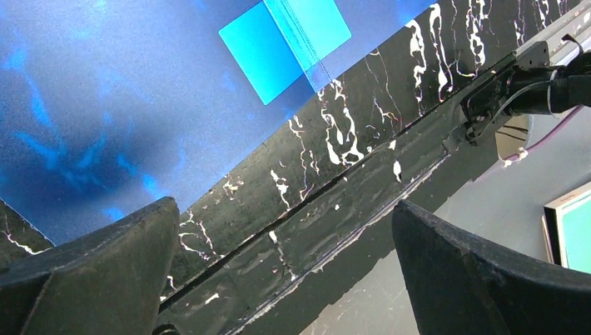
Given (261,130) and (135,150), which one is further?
(261,130)

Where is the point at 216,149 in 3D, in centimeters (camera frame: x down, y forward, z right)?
(-1.5, 29.6, -6.6)

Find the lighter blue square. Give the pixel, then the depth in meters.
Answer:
(284, 35), 0.310 meters

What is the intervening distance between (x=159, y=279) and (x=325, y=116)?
250 mm

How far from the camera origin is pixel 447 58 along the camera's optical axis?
42.5 cm

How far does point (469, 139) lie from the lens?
0.47 m

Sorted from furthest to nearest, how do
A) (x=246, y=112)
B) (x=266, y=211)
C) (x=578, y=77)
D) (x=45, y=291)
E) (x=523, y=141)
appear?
1. (x=523, y=141)
2. (x=578, y=77)
3. (x=266, y=211)
4. (x=246, y=112)
5. (x=45, y=291)

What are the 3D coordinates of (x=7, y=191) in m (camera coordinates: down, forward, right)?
(0.015, 0.228, -0.187)

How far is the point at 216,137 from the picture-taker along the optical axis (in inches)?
11.58

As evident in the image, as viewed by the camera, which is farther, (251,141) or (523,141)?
(523,141)

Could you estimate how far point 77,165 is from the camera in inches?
9.69

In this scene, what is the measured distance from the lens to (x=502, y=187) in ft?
1.76

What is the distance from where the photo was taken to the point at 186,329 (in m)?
0.31

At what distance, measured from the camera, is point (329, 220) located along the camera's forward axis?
375 millimetres

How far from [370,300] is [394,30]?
0.30 metres

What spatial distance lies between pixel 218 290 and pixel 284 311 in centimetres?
7.6

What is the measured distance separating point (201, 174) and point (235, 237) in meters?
0.07

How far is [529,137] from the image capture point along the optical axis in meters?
0.55
